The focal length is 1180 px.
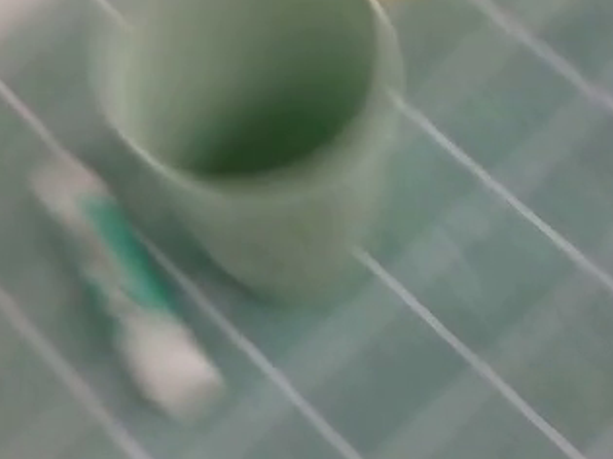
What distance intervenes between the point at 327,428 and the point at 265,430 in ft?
0.064

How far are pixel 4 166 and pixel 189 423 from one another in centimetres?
12.1

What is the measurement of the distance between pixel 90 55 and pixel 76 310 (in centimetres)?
10.3

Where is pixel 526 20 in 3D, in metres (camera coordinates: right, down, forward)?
(0.080, -0.076, 0.434)

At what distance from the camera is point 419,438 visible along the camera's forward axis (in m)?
0.362

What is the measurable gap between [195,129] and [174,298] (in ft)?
0.202

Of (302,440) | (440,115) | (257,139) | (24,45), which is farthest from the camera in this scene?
(24,45)

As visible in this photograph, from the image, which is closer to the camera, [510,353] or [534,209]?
[510,353]

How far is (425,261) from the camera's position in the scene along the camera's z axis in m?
0.391

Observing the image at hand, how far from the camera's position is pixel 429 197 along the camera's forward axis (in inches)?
15.86

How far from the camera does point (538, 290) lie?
15.04 inches

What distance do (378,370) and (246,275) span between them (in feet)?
0.170

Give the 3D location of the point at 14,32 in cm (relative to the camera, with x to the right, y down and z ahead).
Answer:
(-10.8, -7.3, 44.5)

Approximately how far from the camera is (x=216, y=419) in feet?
1.221

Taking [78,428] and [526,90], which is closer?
[78,428]

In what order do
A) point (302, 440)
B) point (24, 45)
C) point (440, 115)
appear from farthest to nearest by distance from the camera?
1. point (24, 45)
2. point (440, 115)
3. point (302, 440)

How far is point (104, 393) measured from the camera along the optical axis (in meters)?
0.381

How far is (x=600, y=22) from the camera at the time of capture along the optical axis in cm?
43.0

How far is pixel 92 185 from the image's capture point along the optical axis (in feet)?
1.306

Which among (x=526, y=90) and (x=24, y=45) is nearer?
(x=526, y=90)

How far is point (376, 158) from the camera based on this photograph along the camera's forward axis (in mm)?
324

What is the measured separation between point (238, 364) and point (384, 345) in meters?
0.048

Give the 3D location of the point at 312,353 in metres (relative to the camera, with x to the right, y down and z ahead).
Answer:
(0.002, 0.040, 0.379)
